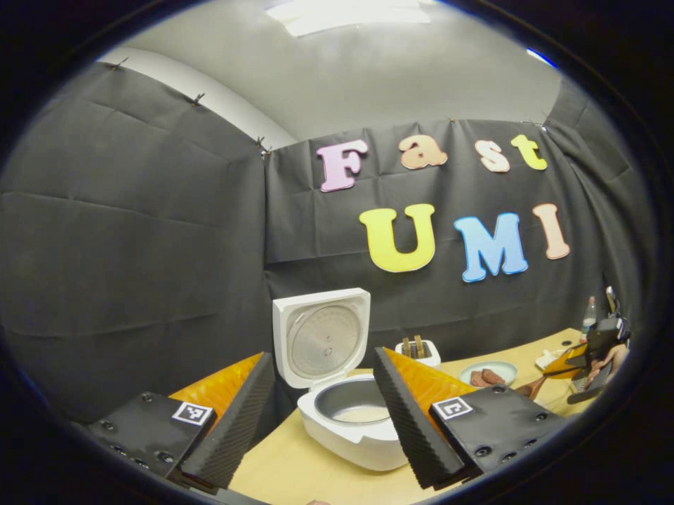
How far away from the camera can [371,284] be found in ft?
3.299

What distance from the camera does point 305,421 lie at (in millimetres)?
402

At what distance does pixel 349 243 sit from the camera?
1079mm

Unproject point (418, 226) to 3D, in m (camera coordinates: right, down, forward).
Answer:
(0.375, -0.133, 0.980)

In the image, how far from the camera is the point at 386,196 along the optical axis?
107.1cm

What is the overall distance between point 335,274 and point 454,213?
0.663 metres

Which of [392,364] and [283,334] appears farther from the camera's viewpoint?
[283,334]

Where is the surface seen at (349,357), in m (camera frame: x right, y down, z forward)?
(0.042, 0.333, 0.566)

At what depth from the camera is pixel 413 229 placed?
3.257 feet

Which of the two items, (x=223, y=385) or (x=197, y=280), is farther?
(x=197, y=280)

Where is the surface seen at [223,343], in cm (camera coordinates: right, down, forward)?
(-48.0, 44.7, 80.1)

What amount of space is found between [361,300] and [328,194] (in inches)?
31.82

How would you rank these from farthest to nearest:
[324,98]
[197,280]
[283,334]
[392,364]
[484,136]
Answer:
[324,98]
[484,136]
[197,280]
[283,334]
[392,364]

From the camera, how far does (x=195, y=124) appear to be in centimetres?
77.8

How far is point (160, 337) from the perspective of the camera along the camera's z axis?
53.2cm

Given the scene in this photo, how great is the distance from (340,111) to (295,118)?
2.191ft

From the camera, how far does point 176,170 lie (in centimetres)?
69.0

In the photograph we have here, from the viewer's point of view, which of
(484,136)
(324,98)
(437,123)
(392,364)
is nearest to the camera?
(392,364)

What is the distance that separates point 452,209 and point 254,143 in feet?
4.428

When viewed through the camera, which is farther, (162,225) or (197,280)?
(197,280)

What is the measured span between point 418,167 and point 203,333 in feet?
4.362

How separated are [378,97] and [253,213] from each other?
2.358m

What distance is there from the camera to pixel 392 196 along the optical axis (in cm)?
106.1
